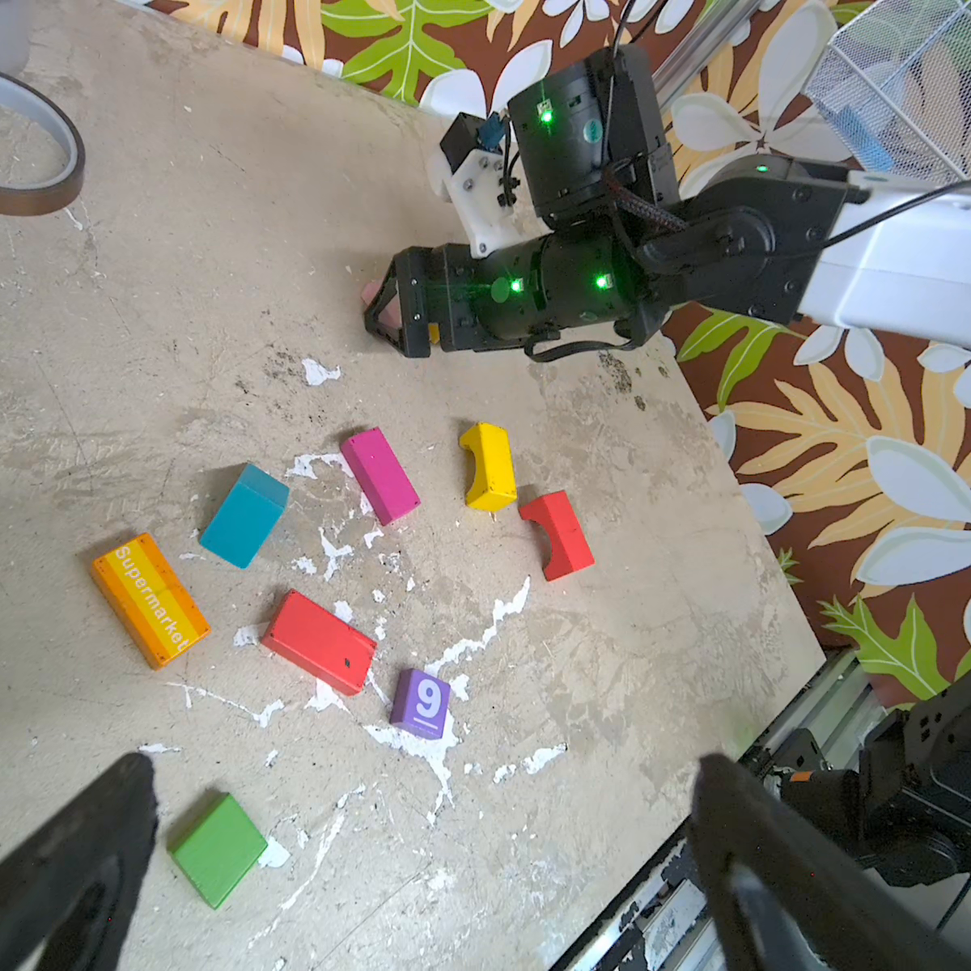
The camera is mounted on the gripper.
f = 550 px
how far is the orange block seen at (133, 574) off the gripper centerline, left or right? -> 13.8 cm to the left.
how far is the yellow arch block seen at (494, 490) off the gripper centerline, left or right? -> 5.7 cm to the right.
Is the purple cube seen at (419, 716) positioned less than 50 cm from the arm's fingertips? Return a boolean. -> True
In gripper-forward terms, how far away is the orange block seen at (133, 574) from the tips? -> Around 15.7 cm.
